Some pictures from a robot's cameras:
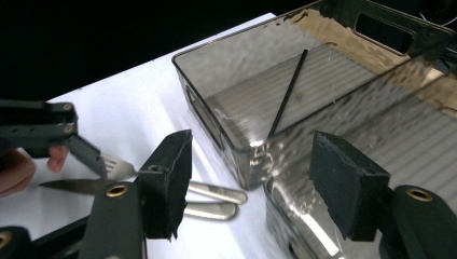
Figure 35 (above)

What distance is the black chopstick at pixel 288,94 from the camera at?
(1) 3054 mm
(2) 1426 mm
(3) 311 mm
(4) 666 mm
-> 3
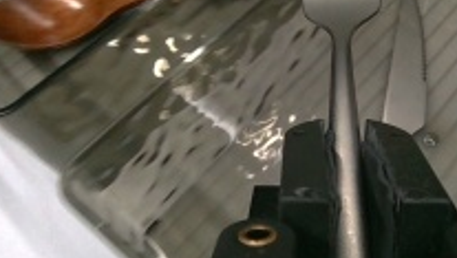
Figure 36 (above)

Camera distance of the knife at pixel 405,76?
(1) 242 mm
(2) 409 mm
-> 1
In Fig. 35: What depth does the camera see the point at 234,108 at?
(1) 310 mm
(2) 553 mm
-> 1
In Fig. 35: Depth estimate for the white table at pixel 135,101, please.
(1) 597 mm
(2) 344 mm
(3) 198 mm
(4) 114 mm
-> 2
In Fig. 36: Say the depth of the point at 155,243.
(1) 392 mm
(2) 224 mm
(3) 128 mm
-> 2
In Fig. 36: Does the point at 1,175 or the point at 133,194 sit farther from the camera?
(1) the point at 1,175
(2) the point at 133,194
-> 1
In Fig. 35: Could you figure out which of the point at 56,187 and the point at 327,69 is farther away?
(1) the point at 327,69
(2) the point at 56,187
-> 1
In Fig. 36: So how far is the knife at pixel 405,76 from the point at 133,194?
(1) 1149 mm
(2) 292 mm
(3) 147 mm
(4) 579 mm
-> 3
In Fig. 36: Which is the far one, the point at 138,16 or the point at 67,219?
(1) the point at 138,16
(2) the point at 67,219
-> 2
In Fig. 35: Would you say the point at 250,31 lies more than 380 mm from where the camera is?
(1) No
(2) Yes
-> 1
